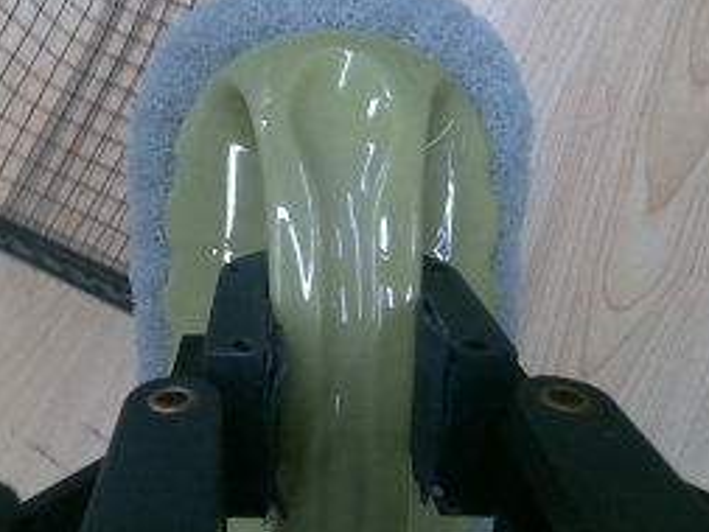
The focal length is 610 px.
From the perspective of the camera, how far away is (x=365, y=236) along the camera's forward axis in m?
0.086

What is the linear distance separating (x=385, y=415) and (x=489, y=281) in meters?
0.033

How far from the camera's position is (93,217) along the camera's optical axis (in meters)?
0.269

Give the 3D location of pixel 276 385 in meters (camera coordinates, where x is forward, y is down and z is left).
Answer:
(0.081, 0.016, 0.011)

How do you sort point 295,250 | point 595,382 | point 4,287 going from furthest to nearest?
point 4,287 > point 595,382 > point 295,250

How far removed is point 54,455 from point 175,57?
221mm

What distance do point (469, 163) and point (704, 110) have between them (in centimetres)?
20.5

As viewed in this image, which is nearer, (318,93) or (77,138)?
(318,93)

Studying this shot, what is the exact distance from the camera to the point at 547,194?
26.0 centimetres

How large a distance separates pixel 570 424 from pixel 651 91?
0.769ft

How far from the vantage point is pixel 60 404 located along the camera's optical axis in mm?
258

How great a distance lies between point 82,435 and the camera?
0.255 meters

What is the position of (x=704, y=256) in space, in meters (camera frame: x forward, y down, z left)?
(0.250, -0.004, -0.131)

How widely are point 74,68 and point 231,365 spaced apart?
27.3 cm

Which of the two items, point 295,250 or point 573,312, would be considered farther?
point 573,312

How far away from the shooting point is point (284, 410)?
85mm

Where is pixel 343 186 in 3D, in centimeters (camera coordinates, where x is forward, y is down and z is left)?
(8.5, -1.1, 0.2)

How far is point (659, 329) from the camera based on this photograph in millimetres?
246

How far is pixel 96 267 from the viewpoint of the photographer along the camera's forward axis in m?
0.260

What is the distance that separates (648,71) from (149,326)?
237mm

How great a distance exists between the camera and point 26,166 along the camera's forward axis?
278 mm

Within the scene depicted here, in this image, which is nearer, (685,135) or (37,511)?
(37,511)

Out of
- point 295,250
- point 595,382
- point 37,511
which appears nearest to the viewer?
point 37,511
